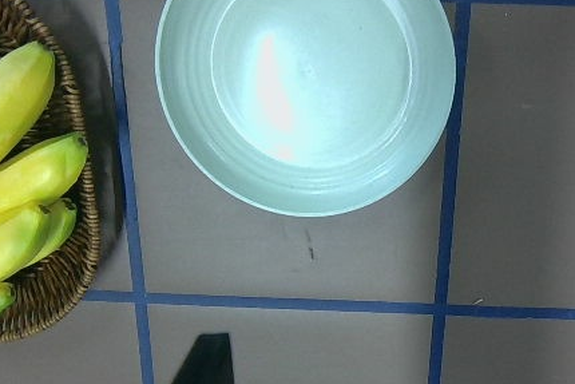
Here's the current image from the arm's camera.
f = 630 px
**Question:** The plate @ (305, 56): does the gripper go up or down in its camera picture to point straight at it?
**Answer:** From the wrist cam's viewpoint, getting the tool on the plate @ (305, 56) means going up.

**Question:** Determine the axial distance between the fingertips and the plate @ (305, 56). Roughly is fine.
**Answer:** Moving straight along its axis, the tool tip reaches the level of the plate @ (305, 56) after 0.28 meters.

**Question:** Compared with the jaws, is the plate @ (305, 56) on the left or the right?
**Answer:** To grasp the plate @ (305, 56), the jaws have to slide left.

